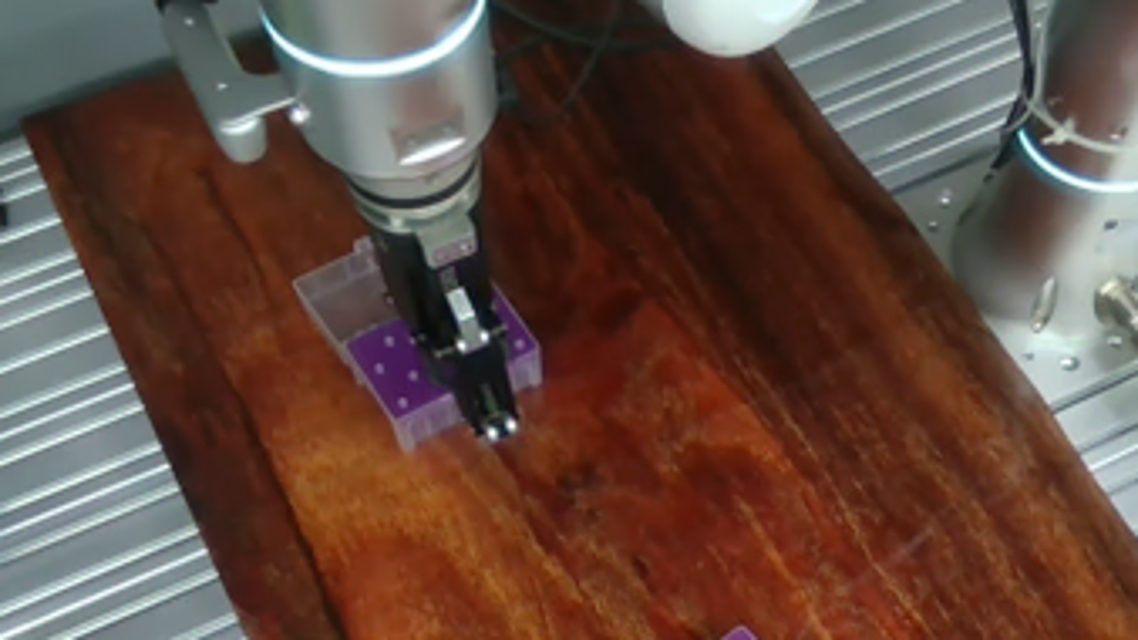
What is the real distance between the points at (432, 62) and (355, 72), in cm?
3.4
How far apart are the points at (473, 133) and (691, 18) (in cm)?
15.5
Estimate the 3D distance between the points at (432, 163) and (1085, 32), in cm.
47.0
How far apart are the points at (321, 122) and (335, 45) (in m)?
0.06
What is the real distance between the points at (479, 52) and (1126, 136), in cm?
49.9
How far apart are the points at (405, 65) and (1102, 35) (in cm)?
49.4
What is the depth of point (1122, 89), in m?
1.00
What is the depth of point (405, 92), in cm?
69.6
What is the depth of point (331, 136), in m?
0.72
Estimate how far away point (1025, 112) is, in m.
1.08
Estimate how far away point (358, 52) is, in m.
0.67
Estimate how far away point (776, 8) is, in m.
0.65
